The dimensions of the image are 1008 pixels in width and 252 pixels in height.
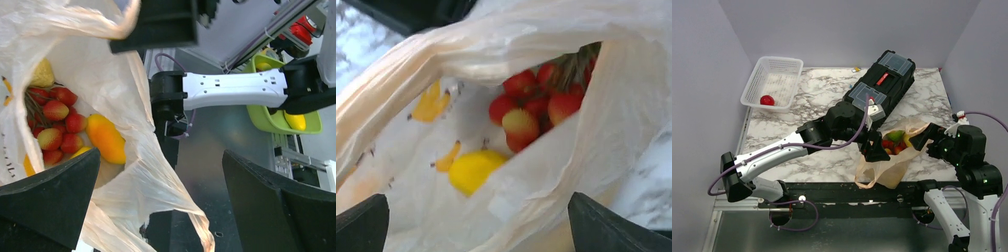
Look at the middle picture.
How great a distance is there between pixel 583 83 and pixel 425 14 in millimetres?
167

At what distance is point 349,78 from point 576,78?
41.2 centimetres

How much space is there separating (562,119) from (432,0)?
0.548 ft

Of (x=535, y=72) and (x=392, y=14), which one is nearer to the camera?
(x=392, y=14)

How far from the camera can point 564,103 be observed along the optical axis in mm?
323

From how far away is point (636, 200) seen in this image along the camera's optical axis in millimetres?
353

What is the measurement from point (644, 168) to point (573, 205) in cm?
24.1

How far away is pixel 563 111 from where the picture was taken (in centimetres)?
32.2

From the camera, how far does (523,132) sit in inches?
13.69

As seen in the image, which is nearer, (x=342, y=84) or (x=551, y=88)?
(x=551, y=88)

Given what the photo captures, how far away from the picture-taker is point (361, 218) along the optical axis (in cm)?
11.4

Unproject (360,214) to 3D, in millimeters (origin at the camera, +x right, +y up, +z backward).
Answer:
(-51, -31, -114)

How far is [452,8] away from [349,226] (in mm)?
277

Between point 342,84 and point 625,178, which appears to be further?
point 342,84

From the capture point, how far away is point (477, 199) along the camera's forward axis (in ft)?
0.737

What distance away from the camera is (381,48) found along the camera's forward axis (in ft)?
1.776

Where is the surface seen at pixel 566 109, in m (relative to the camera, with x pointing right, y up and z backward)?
(0.058, 0.015, -0.321)

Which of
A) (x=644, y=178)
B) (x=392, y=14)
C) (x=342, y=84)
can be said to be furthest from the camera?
(x=342, y=84)

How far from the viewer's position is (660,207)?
342 millimetres

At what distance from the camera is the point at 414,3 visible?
313 mm

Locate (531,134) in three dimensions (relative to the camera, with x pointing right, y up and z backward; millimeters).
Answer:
(28, -10, -348)

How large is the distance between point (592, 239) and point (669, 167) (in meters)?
0.265

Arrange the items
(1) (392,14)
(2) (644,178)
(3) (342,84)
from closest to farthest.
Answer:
(1) (392,14) → (2) (644,178) → (3) (342,84)
